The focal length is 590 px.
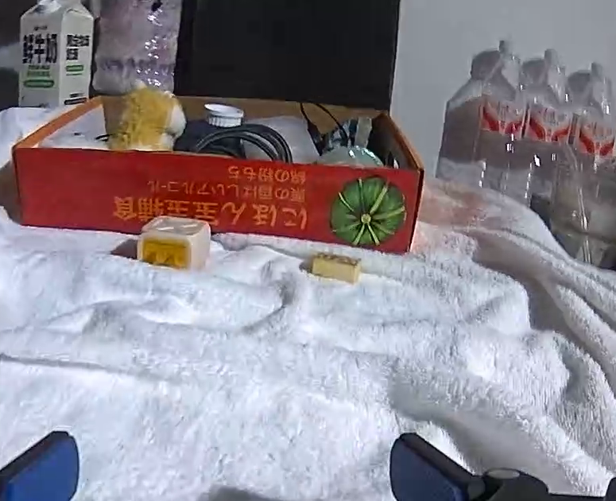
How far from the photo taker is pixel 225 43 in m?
0.68

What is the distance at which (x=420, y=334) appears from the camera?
31.4 cm

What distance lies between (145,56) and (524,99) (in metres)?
0.48

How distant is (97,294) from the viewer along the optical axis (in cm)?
31.9

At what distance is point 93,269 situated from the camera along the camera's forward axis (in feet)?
1.07

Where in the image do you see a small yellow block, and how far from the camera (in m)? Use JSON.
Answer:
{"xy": [335, 267], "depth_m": 0.403}

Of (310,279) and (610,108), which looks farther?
(610,108)

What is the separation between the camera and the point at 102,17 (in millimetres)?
696

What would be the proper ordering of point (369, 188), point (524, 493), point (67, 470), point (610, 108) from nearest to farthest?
point (524, 493), point (67, 470), point (369, 188), point (610, 108)

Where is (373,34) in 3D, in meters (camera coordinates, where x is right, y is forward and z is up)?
(0.078, 0.641, 0.245)

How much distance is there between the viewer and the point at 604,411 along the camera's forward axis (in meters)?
0.25

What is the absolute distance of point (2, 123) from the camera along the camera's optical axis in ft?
1.78

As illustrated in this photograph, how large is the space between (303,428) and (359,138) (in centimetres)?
41.0

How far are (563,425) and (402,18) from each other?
0.61m

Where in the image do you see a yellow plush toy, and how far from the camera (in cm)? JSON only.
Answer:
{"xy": [148, 118], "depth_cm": 46.6}

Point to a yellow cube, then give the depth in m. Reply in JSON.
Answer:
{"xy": [172, 243], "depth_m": 0.377}

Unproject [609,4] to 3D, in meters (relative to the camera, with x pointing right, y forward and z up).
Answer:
(0.406, 0.665, 0.330)

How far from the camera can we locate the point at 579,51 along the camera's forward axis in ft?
2.27

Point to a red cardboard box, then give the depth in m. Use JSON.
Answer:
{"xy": [219, 204], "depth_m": 0.444}

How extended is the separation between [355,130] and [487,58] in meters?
0.26

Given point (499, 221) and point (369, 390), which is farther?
point (499, 221)
